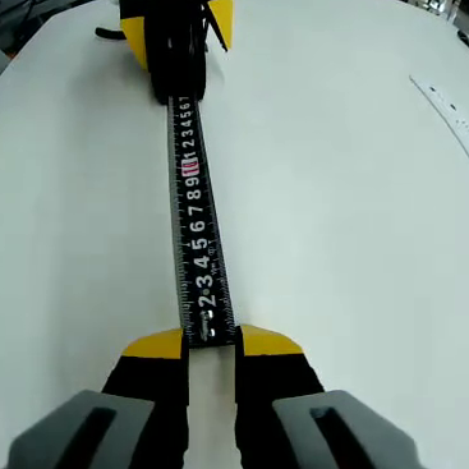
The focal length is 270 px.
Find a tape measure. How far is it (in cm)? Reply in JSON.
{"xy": [207, 320], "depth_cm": 11.7}
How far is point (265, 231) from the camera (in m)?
0.153
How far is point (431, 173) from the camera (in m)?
0.171
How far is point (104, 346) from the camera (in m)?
0.122
